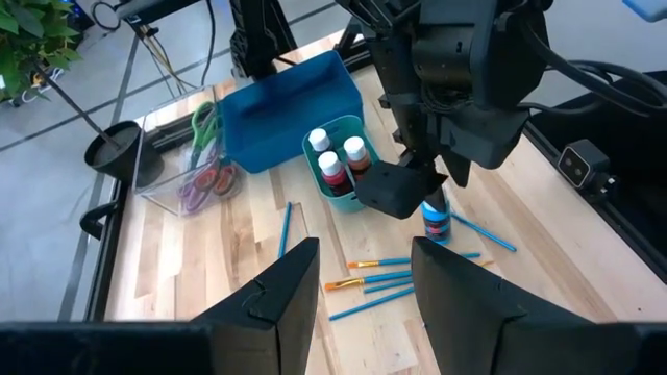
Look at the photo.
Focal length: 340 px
Along the tool axis, the small teal tub at 347,202 sits beyond the tool tip by 13.9 in.
